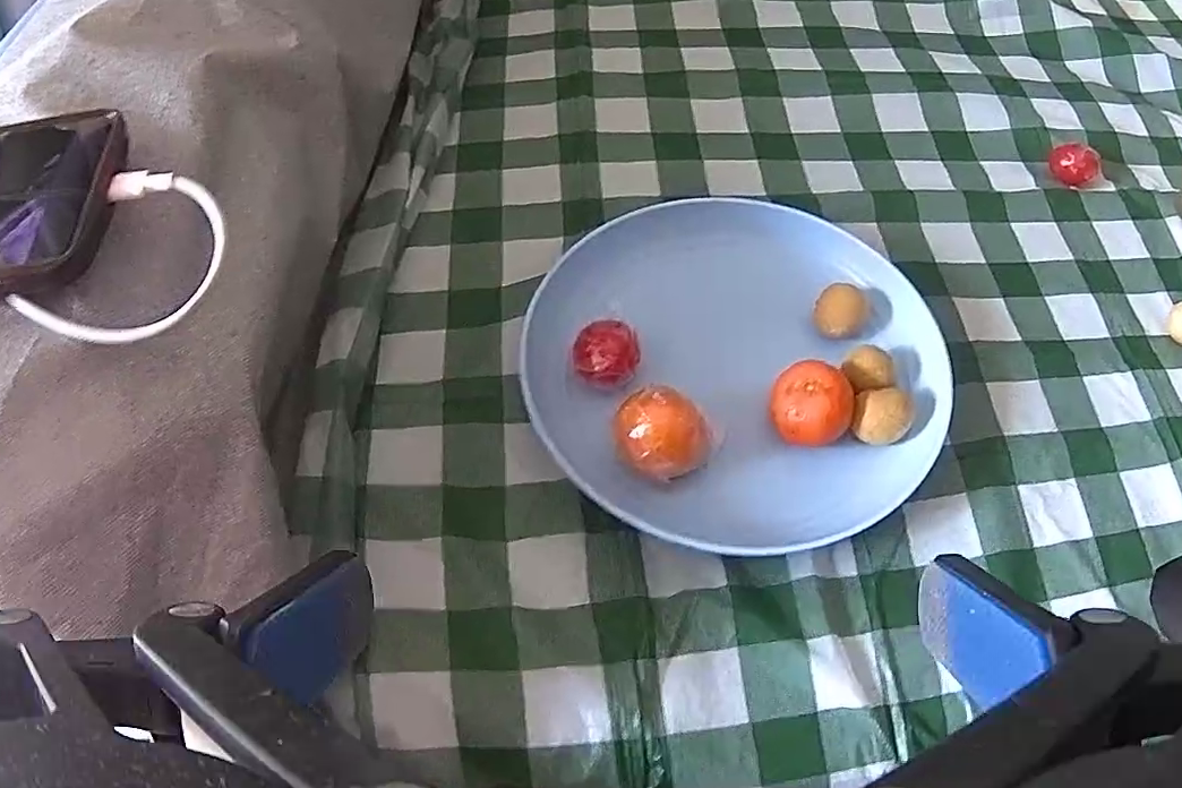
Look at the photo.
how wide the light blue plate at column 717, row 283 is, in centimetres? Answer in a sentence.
Edge to edge, the light blue plate at column 717, row 283 spans 19.4 cm.
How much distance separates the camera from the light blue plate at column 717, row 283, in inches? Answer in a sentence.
From where the picture was taken, the light blue plate at column 717, row 283 is about 16.5 in away.
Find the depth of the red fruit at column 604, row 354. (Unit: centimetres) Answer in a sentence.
Seen from the camera, the red fruit at column 604, row 354 lies at a depth of 36.8 cm.
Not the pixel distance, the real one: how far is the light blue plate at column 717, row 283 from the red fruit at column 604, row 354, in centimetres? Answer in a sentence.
The segment joining the light blue plate at column 717, row 283 and the red fruit at column 604, row 354 has a length of 8.2 cm.
